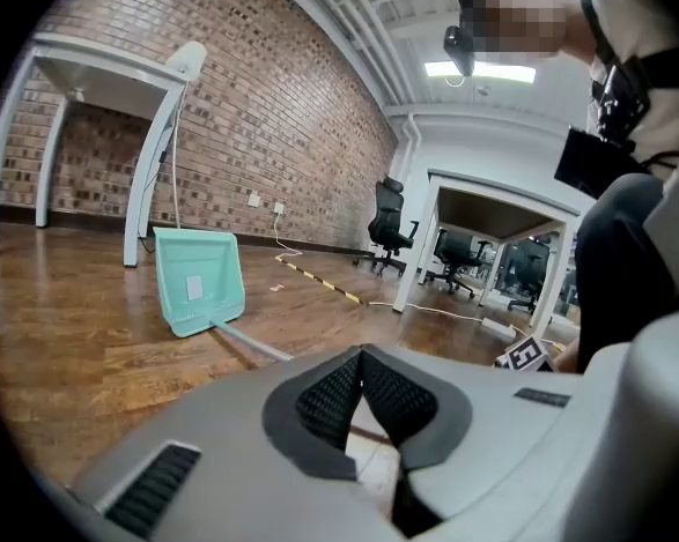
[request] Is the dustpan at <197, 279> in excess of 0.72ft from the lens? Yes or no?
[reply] Yes.
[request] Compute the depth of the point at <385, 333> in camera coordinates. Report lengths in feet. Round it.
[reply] Around 2ft.
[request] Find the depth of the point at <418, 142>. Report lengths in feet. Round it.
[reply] Around 7ft.
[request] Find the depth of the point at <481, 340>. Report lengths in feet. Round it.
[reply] Around 2ft.
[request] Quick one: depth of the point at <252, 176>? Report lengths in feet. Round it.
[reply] Around 4ft.
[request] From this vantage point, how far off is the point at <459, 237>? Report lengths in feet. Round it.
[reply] Around 6ft.
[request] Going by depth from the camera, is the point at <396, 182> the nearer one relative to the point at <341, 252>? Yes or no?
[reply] Yes.
